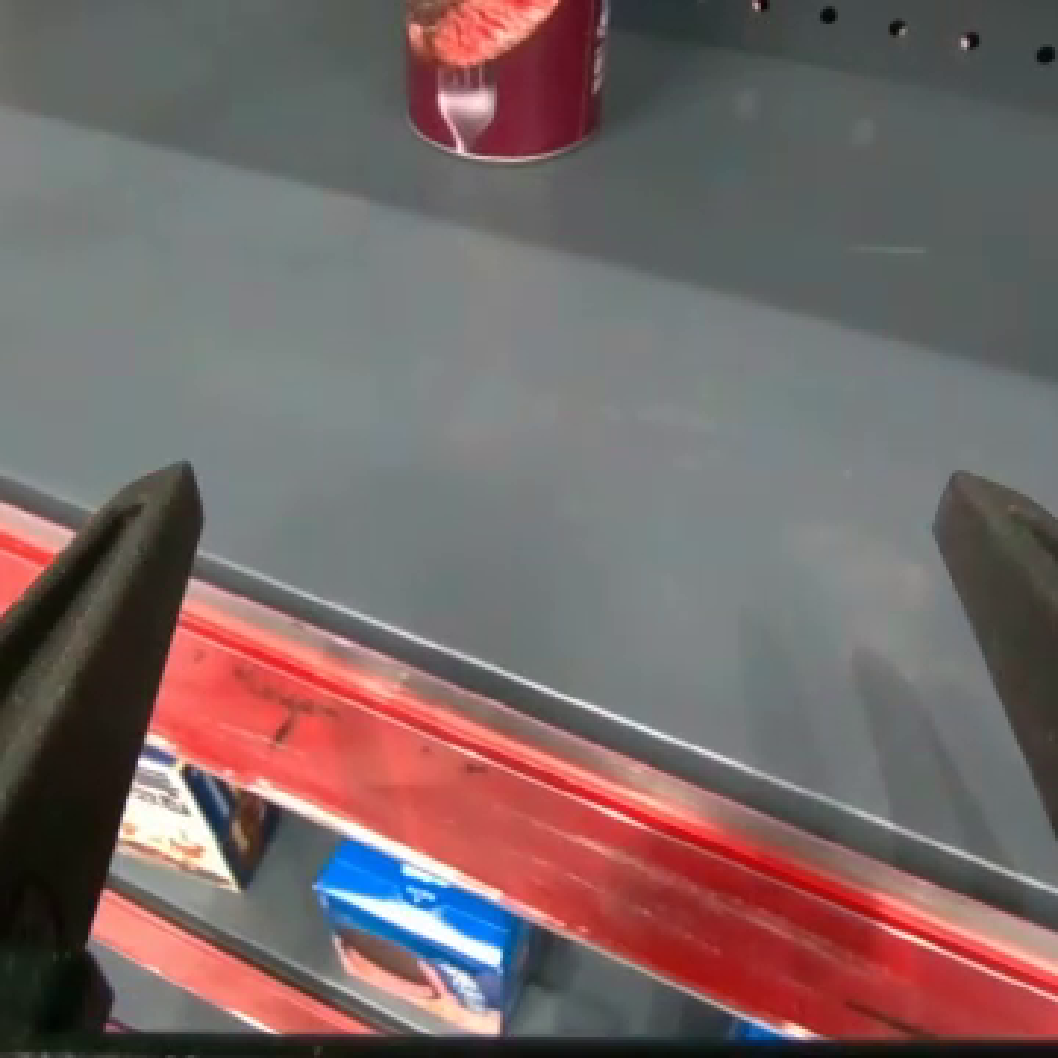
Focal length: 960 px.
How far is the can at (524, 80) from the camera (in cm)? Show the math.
Physical size ~ 5.7 cm
Edges: (407, 80), (603, 80)
Size in the image = 603 - 407 = 196 px
Depth = focal length * physical size / size in the image = 960 * 5.7 / 196 = 27.9 cm
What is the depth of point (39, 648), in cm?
9.1
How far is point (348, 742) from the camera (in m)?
0.18
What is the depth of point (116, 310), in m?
0.23
